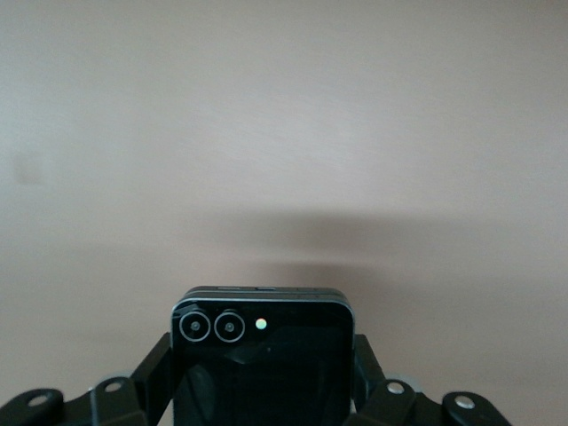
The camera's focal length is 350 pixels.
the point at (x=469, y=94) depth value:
26.3 centimetres
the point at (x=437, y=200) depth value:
27.5 centimetres
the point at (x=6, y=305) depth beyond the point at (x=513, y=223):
5.2 centimetres
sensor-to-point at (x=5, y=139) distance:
30.4 centimetres
